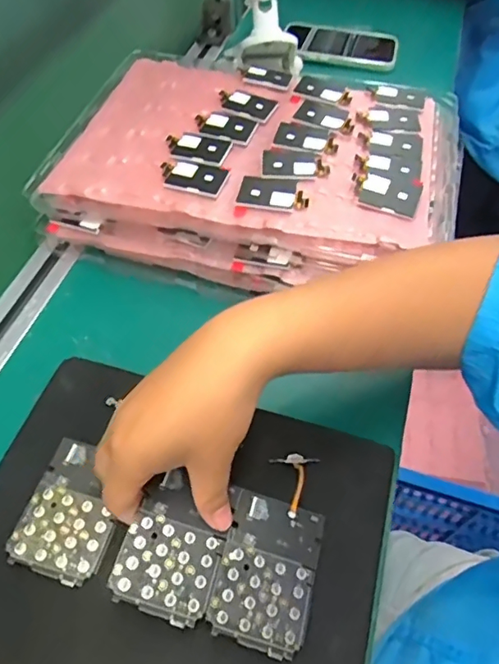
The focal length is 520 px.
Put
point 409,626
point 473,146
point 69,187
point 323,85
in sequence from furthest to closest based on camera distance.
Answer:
point 473,146, point 323,85, point 69,187, point 409,626

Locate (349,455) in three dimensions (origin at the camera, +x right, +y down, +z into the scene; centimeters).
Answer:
(6.7, 8.3, 34.8)

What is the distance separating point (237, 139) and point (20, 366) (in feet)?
0.877

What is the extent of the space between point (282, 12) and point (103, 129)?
0.610m

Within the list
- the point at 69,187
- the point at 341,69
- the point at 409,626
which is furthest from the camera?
the point at 341,69

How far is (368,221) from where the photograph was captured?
410mm

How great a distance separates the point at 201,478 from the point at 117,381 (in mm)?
123

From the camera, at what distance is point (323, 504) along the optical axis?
0.329 meters

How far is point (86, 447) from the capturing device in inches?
13.52

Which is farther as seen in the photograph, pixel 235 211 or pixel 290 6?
pixel 290 6

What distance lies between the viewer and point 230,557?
0.981 ft

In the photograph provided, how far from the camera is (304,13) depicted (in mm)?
896

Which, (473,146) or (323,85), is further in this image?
(473,146)

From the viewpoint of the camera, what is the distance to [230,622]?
0.282m

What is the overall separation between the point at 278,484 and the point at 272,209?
21.3 centimetres

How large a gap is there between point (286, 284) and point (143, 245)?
0.127 meters

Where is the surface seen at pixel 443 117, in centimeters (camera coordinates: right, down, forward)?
(19.2, -21.2, 51.5)

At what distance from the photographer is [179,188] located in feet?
1.406

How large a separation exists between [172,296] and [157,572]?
0.724ft

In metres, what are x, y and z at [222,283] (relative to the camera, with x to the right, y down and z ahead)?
(-0.022, -0.041, 0.437)

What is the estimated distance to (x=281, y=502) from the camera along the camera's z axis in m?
0.324

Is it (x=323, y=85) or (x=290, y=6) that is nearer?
(x=323, y=85)

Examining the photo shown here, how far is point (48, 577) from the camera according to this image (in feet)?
0.978
